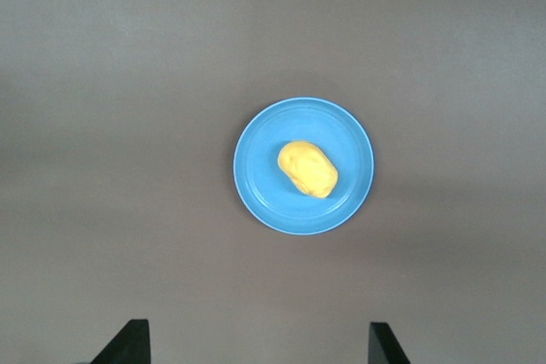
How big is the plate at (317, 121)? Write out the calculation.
Physical span ≈ 19.9 cm
Edge pixels: (233, 165), (373, 165)
Span in the image = 373 - 233 = 140 px
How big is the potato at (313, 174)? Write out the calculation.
Physical span ≈ 8.8 cm
Edge pixels: (287, 144), (329, 192)
Span in the image = sqrt((329 - 287)^2 + (192 - 144)^2) = 64 px
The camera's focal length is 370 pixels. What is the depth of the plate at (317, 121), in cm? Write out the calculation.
Depth = focal length * physical span / span in the image = 370 * 19.9 / 140 = 52.6 cm
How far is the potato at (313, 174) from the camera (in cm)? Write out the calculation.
Depth = focal length * physical span / span in the image = 370 * 8.8 / 64 = 50.9 cm
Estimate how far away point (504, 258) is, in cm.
59.1
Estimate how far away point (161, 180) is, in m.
0.557
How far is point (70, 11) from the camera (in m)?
0.496
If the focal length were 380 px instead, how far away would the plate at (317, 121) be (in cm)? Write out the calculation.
Depth = focal length * physical span / span in the image = 380 * 19.9 / 140 = 54.0 cm
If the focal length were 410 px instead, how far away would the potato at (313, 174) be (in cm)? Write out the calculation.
Depth = focal length * physical span / span in the image = 410 * 8.8 / 64 = 56.4 cm
